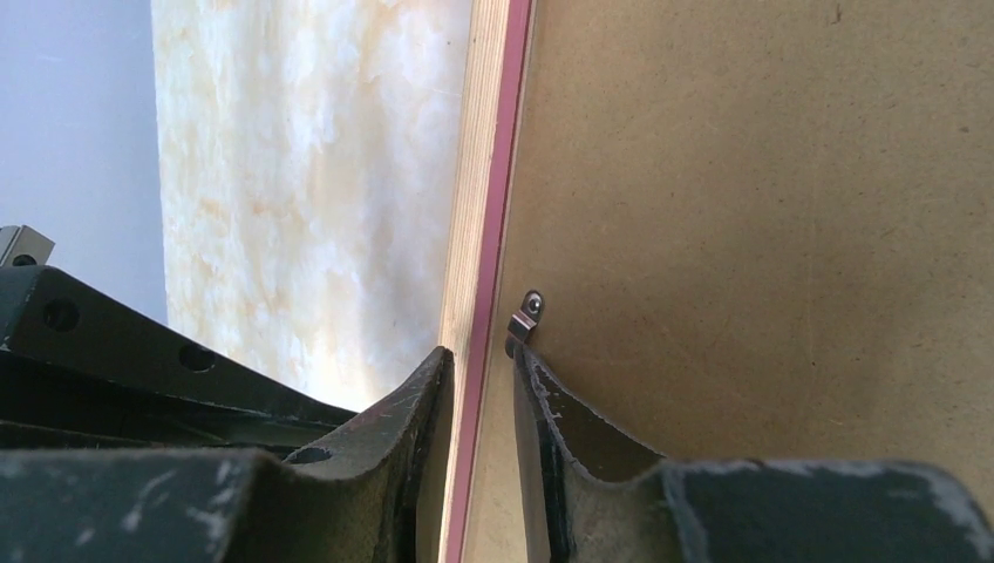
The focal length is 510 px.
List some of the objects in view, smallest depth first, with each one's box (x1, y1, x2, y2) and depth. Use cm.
- brown wooden board: [465, 0, 994, 562]; 10.5 cm
- small metal bracket: [0, 225, 54, 266]; 12.4 cm
- brown wooden board: [423, 0, 531, 563]; 15.0 cm
- small metal bracket: [505, 290, 545, 359]; 15.2 cm

